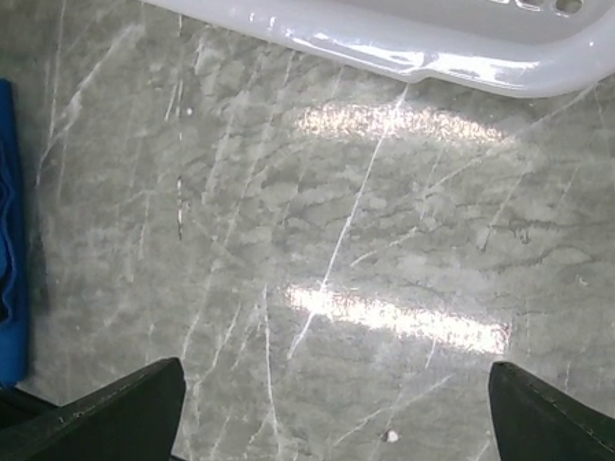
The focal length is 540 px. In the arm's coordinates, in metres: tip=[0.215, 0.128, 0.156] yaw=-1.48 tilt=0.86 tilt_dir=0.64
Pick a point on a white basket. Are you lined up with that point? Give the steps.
White basket: pixel (477, 36)
Where the gripper would land if lowered vertically: (496, 298)
Gap right in the picture ≈ 0.023 m (as if seen from straight overhead; perspective puts the point's pixel left of the landing spot)
Gap up in the picture ≈ 0.095 m
Picture right, in the arm's axes = (cos(yaw), sin(yaw)) = (cos(-1.48), sin(-1.48)) = (0.091, -0.996)
Picture up, in the arm's axes = (-sin(yaw), cos(yaw)) = (0.996, 0.091)
Move = gap right × picture right + gap up × picture up = 0.023 × (0.091, -0.996) + 0.095 × (0.996, 0.091) = (0.097, -0.014) m
New position = tip + move = (0.215, 0.128) + (0.097, -0.014) = (0.312, 0.114) m
Length of the move = √(0.097² + (-0.014)²) = 0.098 m
Lined up (within 0.02 m)? 0.098 ≥ 0.02, so no
